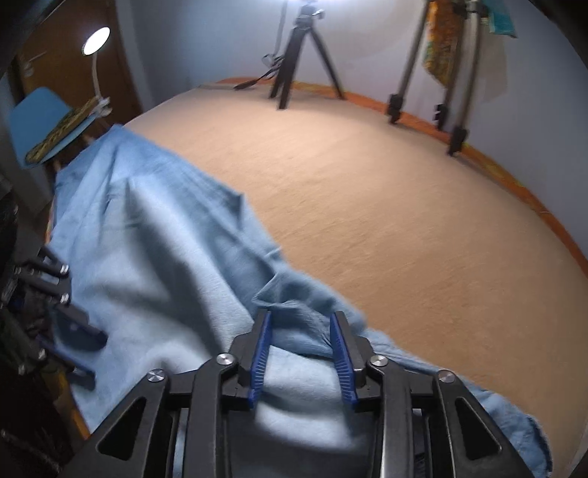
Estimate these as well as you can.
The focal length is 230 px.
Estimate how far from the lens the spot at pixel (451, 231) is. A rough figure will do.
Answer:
about 0.20 metres
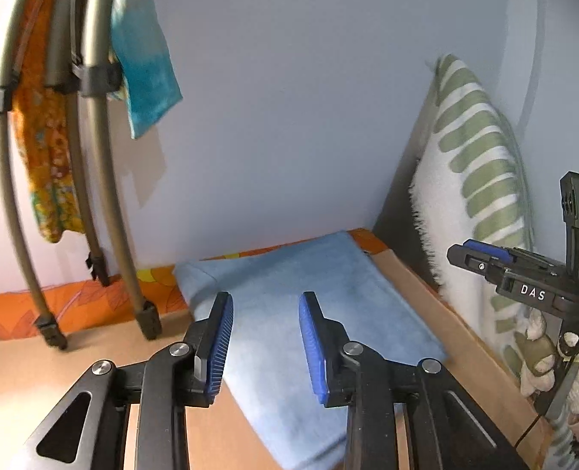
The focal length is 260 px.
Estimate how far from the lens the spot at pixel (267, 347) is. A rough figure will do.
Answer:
about 0.22 metres
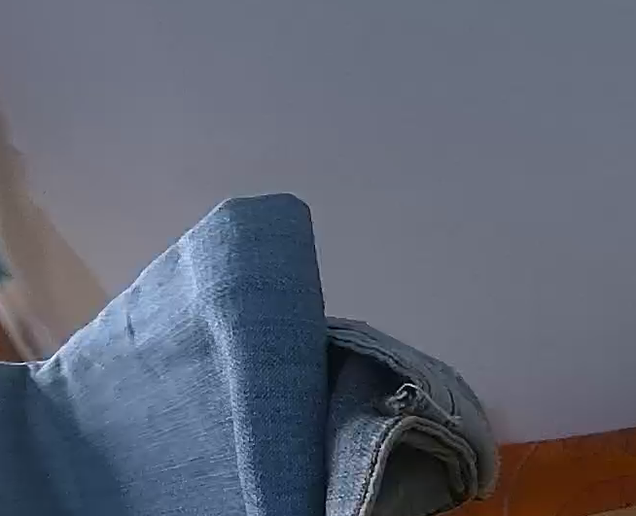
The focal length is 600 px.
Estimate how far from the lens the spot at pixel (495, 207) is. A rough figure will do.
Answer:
about 0.36 metres
